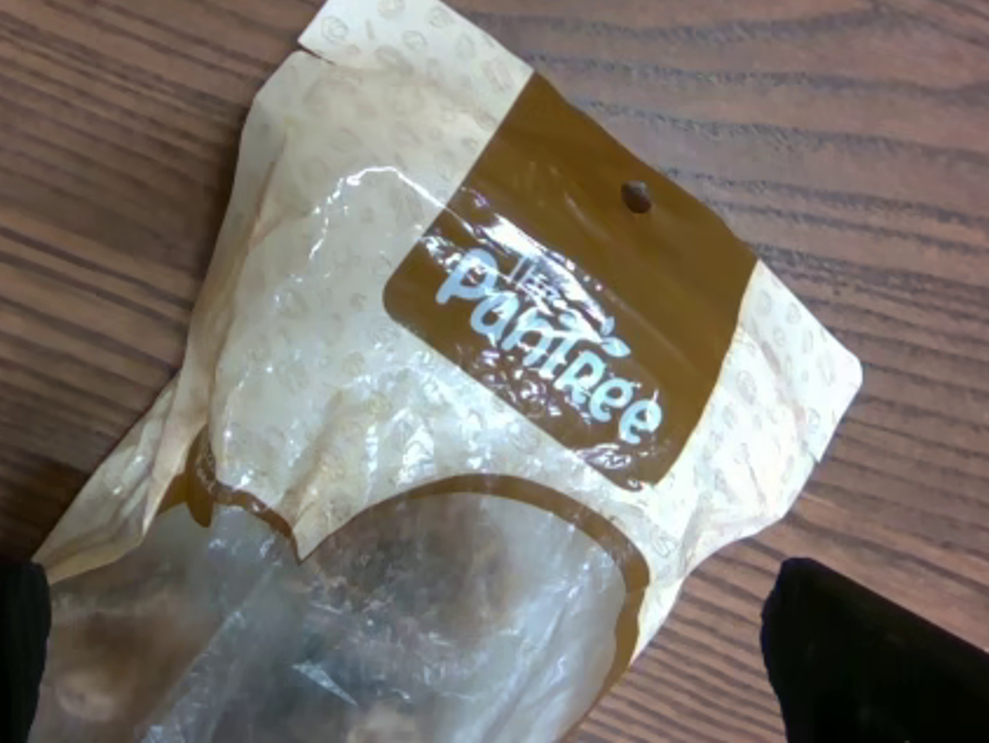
The approach depth from the fingertips to the packet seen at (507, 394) is about 6.0 centimeters.
The horizontal offset in the image from the tool tip to the packet is 2.2 centimeters to the right.
